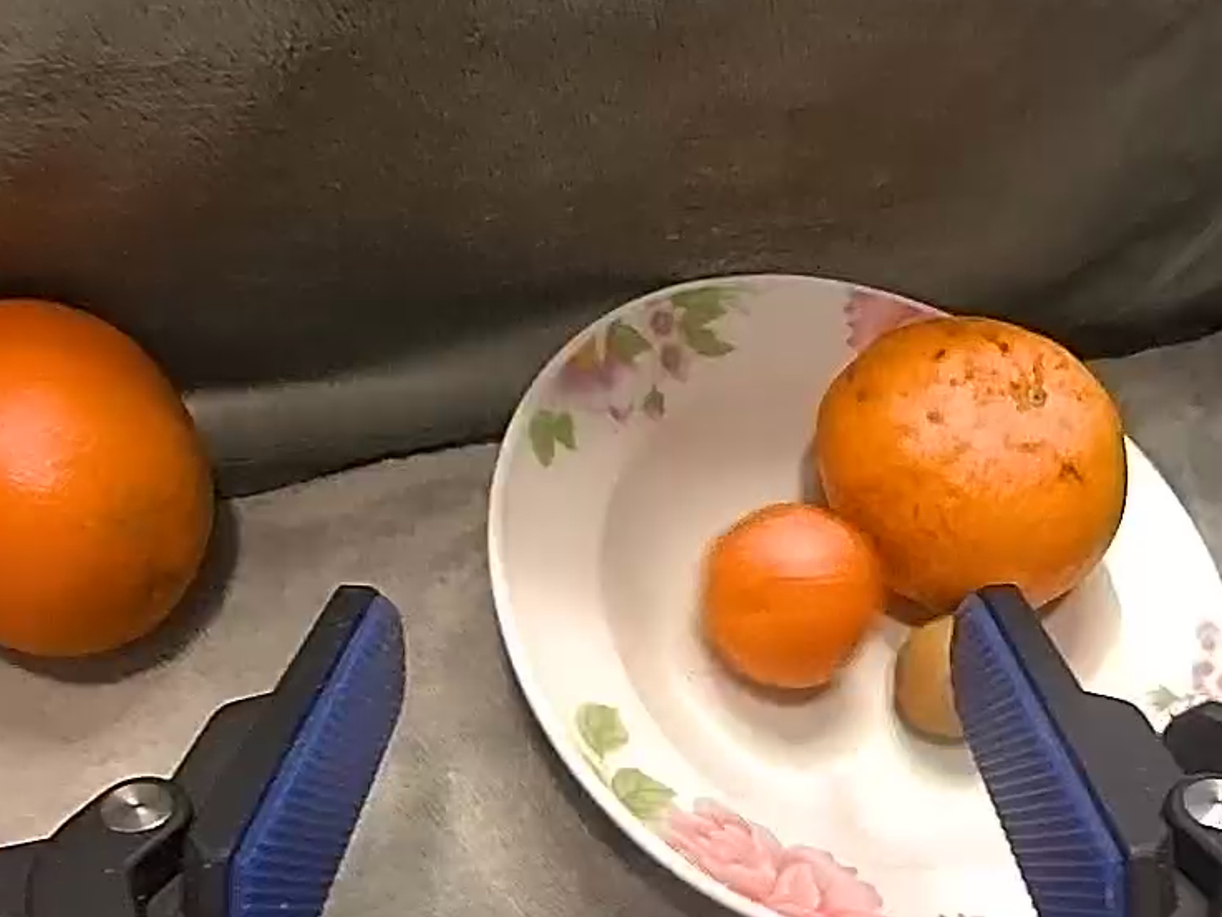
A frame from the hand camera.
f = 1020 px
To push the small tangerine located at 795,597 off the nearer of the photo's left and right edges, which side of it do I poke, right or left?
Left.

If the photo were mistakenly rotated 180 degrees and then flipped left-to-right, which side of centre would the small tangerine located at 795,597 be on, right or left?
Right.

